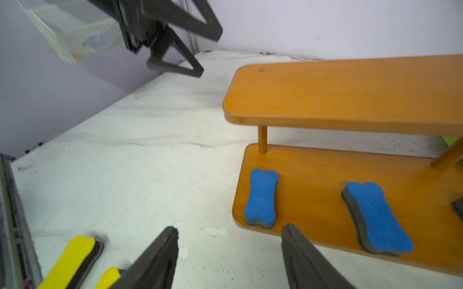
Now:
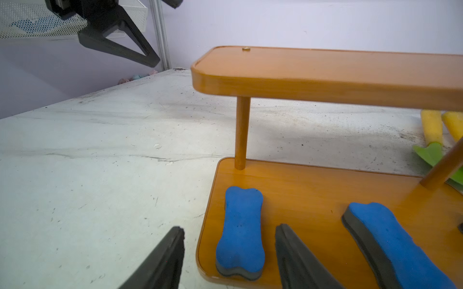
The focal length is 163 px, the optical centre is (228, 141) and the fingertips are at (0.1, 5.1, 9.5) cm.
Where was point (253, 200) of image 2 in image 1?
[270, 178]
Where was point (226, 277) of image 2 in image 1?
[251, 225]
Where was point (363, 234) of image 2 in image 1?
[353, 205]
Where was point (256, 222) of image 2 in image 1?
[271, 194]
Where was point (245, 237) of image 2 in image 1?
[263, 203]
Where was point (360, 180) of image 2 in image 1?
[369, 161]
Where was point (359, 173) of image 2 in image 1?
[370, 155]
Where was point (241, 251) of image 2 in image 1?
[260, 212]
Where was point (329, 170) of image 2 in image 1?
[340, 153]
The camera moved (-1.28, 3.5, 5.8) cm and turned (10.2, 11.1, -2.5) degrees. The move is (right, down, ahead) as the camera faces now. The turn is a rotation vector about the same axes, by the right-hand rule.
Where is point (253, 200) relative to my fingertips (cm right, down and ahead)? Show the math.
Match in image 1: (270, 178)
Lens distortion: small
With the camera's turn undone = (270, 178) rotated by (-10.2, -11.1, 2.5) degrees = (237, 210)
Shift in x = 237 - 253 = -16 px
Pixels from centre = 237 - 228 = 9 px
Depth = (focal length × move right - pixels from centre × move ahead) / shift = (163 × (-1.28) - 9 × 5.8) / (-16) = (-208.64 - 52.2) / (-16) = -260.84 / (-16) = 16.3 cm
Right of the camera ≈ 2.4 cm
Down from the camera ≈ 5.5 cm
From the fingertips = (right, down, depth) - fingertips = (2.4, 5.5, 16.3) - (0.1, 5.1, 9.5) = (2.3, 0.4, 6.8) cm
Between the fingers? no
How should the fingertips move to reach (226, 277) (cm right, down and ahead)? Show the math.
Match in image 1: (251, 225)
Lens distortion: small
With the camera's turn undone = (251, 225) rotated by (-10.2, -11.1, 2.5) degrees = (215, 266)
Shift in x = 215 - 226 = -11 px
Pixels from centre = 215 - 228 = -13 px
Depth = (focal length × move right - pixels from centre × move ahead) / shift = (163 × (-1.28) - (-13) × 5.8) / (-11) = (-208.64 - (-75.4)) / (-11) = -133.24 / (-11) = 12.1 cm
Right of the camera ≈ -0.2 cm
Down from the camera ≈ 9.4 cm
From the fingertips = (right, down, depth) - fingertips = (-0.2, 9.4, 12.1) - (0.1, 5.1, 9.5) = (-0.3, 4.3, 2.6) cm
Between the fingers? no
